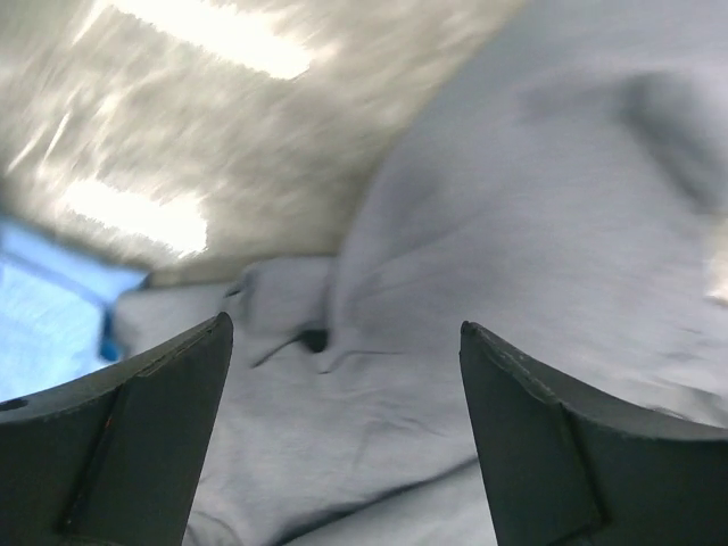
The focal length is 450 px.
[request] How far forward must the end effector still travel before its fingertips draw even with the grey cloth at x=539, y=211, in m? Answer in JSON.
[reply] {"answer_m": 0.083}
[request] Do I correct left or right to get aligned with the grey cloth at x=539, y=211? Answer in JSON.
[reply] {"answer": "right"}
